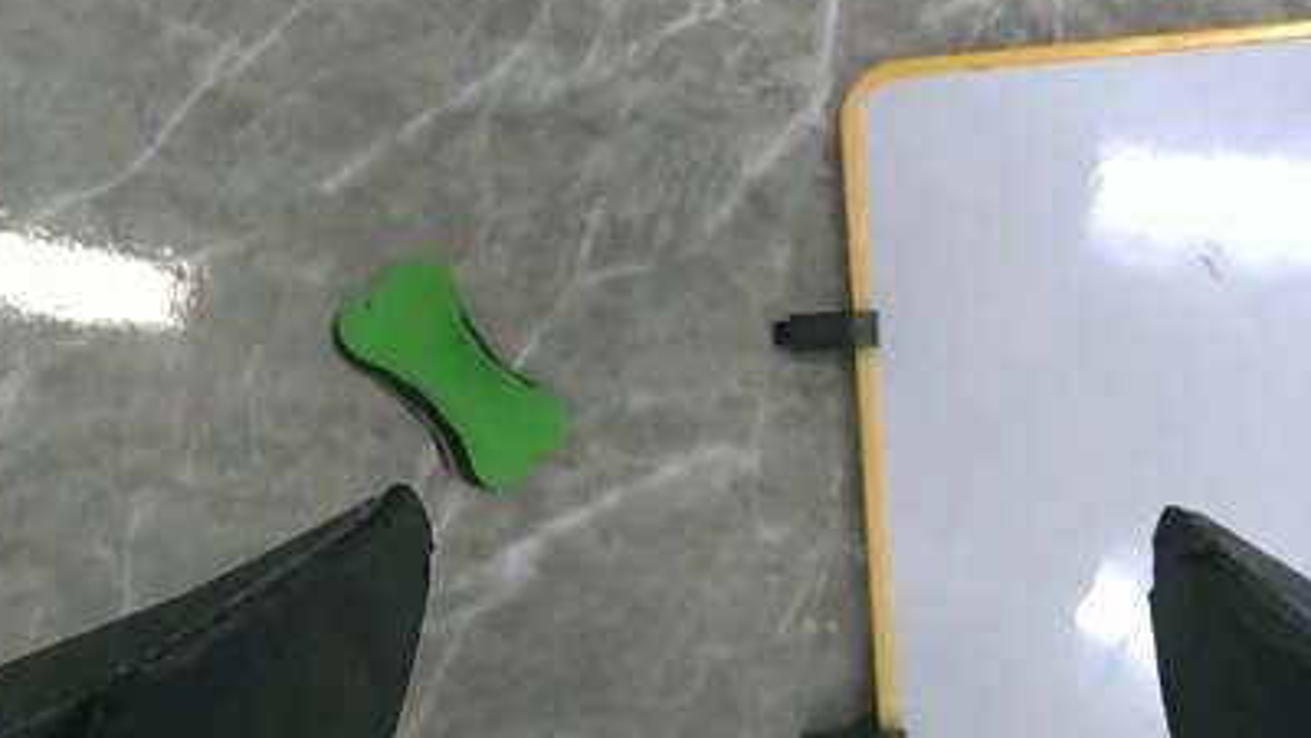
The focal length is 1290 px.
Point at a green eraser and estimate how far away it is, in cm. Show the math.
Pixel: (401, 329)
Endpoints: (373, 285), (540, 462)
Size in pixels = √((540 − 373)² + (462 − 285)²) = 243 px
Real size ≈ 7.3 cm
Depth = focal length × real size ÷ size in pixels = 1290 × 7.3 ÷ 243 = 38.8 cm
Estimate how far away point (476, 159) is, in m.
0.41
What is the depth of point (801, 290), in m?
0.47
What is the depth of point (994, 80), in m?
0.45
